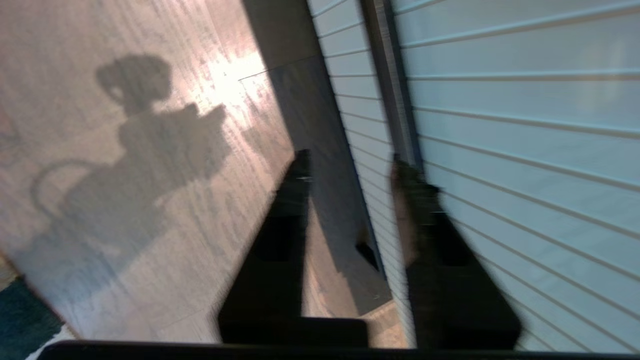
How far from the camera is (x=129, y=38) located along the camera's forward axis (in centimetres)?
38.4

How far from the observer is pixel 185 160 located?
44.5 cm

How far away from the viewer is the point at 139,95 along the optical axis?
0.404 m

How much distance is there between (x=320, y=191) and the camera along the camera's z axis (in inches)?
20.89

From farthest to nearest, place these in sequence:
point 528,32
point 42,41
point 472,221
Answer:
point 42,41
point 472,221
point 528,32

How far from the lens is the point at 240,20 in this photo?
0.419 metres

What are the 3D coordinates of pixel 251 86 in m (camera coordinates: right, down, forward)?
(-0.097, -0.131, 0.447)

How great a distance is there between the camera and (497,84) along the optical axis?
0.521 ft

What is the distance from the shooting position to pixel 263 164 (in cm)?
48.4

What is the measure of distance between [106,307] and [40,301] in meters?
0.077

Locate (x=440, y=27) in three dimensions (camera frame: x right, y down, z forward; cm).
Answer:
(6.6, -8.4, 17.6)

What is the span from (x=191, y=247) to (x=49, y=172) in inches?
7.81

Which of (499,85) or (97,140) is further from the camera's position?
(97,140)

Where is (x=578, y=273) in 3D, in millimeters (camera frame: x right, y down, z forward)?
(130, 47, 161)

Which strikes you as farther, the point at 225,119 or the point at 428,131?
the point at 225,119

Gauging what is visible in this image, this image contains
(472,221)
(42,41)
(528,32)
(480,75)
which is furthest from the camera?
(42,41)

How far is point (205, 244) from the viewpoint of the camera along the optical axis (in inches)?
19.16

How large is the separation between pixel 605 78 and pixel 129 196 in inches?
19.06

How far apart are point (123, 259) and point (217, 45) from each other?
1.057 feet

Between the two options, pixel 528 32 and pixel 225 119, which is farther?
pixel 225 119

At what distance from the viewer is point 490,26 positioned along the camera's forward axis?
0.489 feet

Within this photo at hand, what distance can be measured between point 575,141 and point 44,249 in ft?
1.815

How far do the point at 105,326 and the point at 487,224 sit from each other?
52.9cm
